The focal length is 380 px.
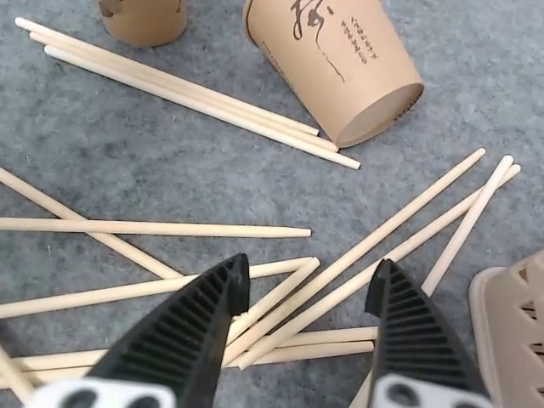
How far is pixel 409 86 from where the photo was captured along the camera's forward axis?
0.19 m

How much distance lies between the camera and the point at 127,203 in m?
0.19

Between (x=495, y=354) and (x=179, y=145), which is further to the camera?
(x=179, y=145)

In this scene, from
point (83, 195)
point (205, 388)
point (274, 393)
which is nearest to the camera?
point (205, 388)

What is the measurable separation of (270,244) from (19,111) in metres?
0.16

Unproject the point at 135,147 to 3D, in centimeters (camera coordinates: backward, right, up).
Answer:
(-20.8, -7.8, 3.1)

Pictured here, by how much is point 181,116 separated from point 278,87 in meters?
0.06

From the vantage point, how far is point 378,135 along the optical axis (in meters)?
0.22

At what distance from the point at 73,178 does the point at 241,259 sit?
0.12 meters

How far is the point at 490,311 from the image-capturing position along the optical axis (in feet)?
0.57

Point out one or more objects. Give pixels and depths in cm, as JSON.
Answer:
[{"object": "tipped paper cup", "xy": [336, 59], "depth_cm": 18.5}]

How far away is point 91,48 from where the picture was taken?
0.23 m

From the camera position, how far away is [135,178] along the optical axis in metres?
0.20

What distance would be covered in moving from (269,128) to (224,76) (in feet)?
0.17

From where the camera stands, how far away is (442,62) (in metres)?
0.26

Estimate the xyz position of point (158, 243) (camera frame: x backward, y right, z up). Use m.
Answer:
(-0.184, -0.058, -0.019)

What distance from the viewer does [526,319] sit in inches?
5.88

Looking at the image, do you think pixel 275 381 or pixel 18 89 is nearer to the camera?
pixel 275 381
